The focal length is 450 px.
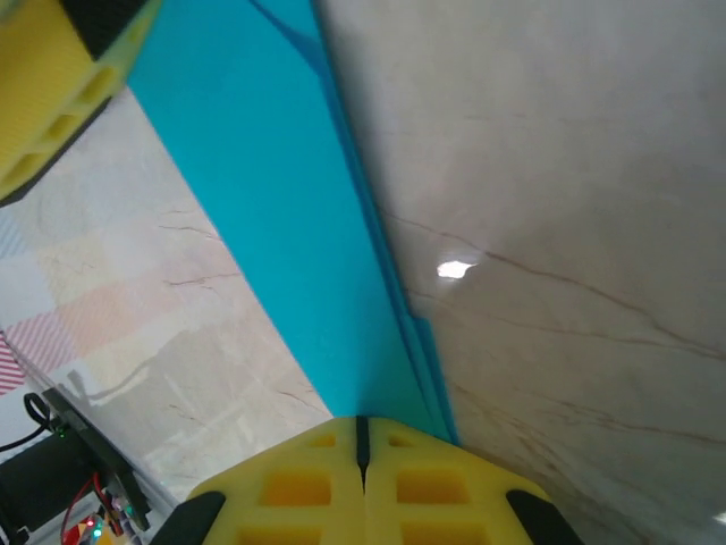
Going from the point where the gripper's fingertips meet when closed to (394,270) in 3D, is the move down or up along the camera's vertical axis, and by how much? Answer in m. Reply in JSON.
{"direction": "up", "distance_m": 0.036}

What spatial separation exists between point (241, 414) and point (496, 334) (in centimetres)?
10.2

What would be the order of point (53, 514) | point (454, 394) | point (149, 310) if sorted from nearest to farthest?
1. point (454, 394)
2. point (149, 310)
3. point (53, 514)

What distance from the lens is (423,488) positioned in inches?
2.76

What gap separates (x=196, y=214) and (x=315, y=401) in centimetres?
5.3

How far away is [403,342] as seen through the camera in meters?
0.077

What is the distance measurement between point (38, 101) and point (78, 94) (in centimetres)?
1.0

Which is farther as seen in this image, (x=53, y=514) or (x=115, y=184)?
(x=53, y=514)

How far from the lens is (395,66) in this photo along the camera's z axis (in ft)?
0.187

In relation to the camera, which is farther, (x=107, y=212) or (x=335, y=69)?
(x=107, y=212)

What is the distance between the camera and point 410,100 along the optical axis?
5.8 centimetres

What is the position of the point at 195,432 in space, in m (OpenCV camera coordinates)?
(-0.066, 0.064, 0.181)

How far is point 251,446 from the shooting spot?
14.6cm

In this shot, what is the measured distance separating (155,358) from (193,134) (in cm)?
11.3

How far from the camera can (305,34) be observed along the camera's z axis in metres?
0.063

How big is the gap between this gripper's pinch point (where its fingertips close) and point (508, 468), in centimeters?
3.1

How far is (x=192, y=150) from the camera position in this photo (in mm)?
96

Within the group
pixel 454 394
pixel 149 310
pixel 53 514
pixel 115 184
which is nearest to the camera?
pixel 454 394

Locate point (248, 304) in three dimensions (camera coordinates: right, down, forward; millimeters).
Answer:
(-26, 7, 108)

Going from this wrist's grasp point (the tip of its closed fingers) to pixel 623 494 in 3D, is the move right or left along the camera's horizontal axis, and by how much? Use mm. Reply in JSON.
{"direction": "right", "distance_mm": 35}

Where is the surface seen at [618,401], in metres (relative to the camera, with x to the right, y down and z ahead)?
(0.033, 0.016, 0.055)

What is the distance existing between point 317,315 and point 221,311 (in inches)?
1.60

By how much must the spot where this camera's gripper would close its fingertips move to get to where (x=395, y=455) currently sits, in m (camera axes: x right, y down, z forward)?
(0.005, -0.006, -0.020)

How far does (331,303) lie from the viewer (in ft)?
0.281

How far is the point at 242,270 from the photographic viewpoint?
0.103m

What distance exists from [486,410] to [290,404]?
2.33 inches

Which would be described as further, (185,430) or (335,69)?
(185,430)
